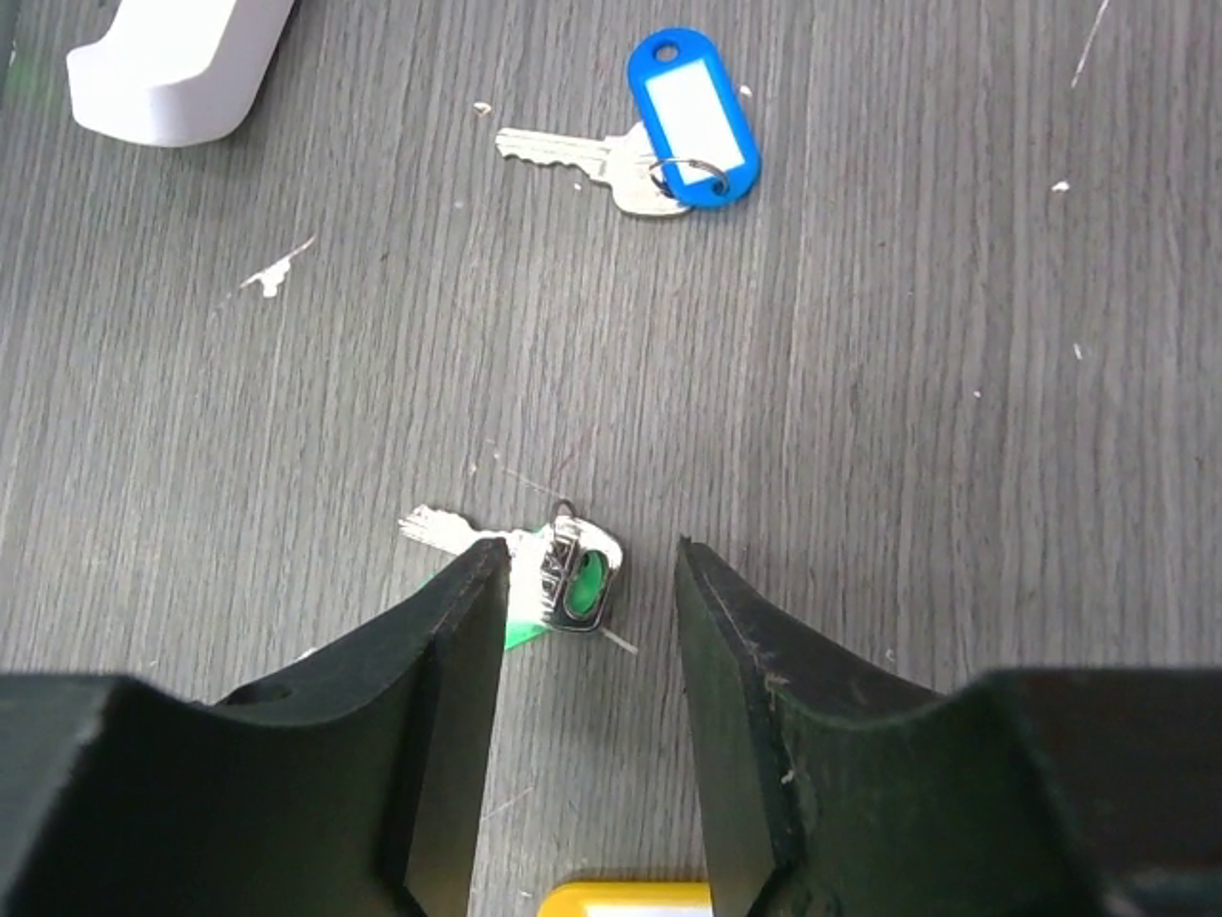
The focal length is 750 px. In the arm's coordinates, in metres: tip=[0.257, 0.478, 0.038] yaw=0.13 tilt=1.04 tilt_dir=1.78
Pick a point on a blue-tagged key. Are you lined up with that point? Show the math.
Blue-tagged key: pixel (680, 85)
Where the gripper would land if lowered vertically: (602, 560)
Gap right in the image ≈ 0.019 m
Gap up in the image ≈ 0.110 m
Image right, in the arm's axes = (cos(yaw), sin(yaw)) = (cos(0.13), sin(0.13)) = (0.992, 0.130)
Image up, in the arm's axes = (-sin(yaw), cos(yaw)) = (-0.130, 0.992)
Move = gap right × image right + gap up × image up = 0.019 × (0.992, 0.130) + 0.110 × (-0.130, 0.992) = (0.005, 0.112) m
New position = tip + move = (0.257, 0.478) + (0.005, 0.112) = (0.262, 0.590) m
Distance to move = √(0.005² + 0.112²) = 0.112 m
Lined up (within 0.02 m)? 0.112 ≥ 0.02, so no
